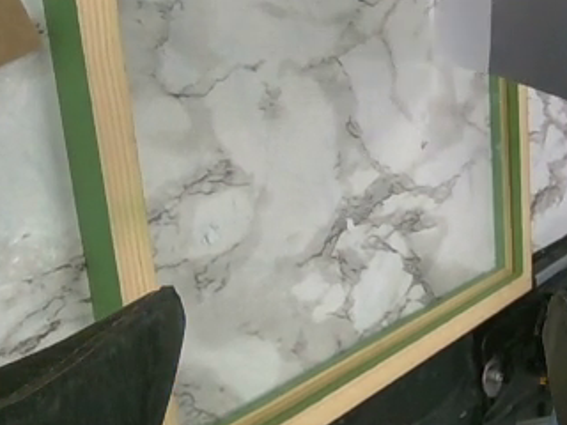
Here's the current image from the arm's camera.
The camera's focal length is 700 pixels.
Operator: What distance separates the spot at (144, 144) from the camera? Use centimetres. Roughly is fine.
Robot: Depth: 28 cm.
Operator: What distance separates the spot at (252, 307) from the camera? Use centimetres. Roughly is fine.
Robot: 33 cm or so.
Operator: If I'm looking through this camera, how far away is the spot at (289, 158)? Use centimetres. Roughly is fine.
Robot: Roughly 34 cm.
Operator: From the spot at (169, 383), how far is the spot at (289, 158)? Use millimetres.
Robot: Best guess: 204 mm.
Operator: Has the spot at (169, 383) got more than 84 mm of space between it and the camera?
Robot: Yes
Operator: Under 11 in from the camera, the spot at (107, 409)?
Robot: Yes
